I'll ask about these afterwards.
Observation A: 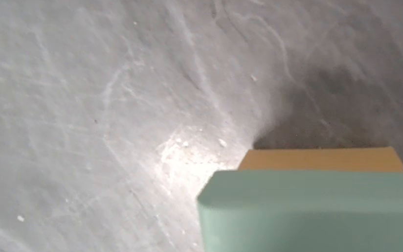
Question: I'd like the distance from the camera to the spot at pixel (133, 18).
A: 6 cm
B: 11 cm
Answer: B

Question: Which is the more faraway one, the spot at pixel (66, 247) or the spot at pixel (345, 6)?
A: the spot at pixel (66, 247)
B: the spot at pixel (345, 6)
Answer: A

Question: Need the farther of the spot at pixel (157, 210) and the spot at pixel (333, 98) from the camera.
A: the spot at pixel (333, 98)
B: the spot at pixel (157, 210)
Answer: B

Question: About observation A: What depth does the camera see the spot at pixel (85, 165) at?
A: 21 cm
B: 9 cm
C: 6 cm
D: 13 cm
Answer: D

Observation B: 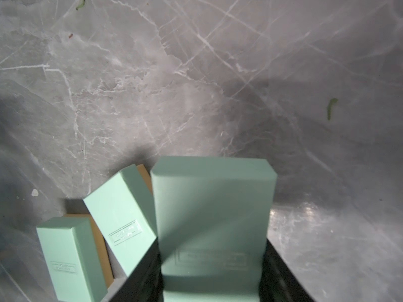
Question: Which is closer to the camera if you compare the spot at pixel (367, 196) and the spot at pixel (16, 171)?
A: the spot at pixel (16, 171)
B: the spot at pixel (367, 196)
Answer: B

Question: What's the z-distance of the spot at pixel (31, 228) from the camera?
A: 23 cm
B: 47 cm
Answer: A

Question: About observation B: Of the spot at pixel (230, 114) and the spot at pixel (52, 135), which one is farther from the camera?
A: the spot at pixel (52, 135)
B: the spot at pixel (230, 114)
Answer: A

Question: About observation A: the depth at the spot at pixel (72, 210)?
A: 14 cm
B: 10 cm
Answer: A

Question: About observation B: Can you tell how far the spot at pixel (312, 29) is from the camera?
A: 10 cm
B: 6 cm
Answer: A

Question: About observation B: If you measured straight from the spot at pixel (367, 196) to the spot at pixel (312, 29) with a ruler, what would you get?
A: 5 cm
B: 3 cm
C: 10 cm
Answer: C

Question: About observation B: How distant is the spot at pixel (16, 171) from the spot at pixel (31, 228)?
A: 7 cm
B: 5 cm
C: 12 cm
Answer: A

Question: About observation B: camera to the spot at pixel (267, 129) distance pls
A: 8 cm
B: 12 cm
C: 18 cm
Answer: B

